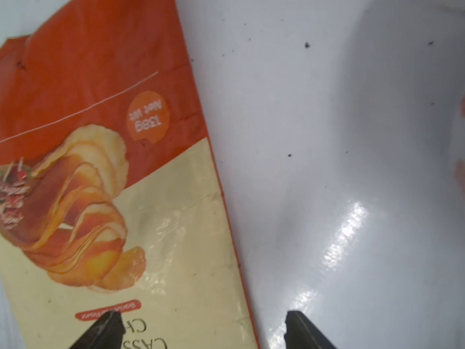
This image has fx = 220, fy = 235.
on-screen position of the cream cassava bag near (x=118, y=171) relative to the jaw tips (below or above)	above
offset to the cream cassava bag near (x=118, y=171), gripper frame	0.054 m left; 0.040 m up; 0.067 m forward
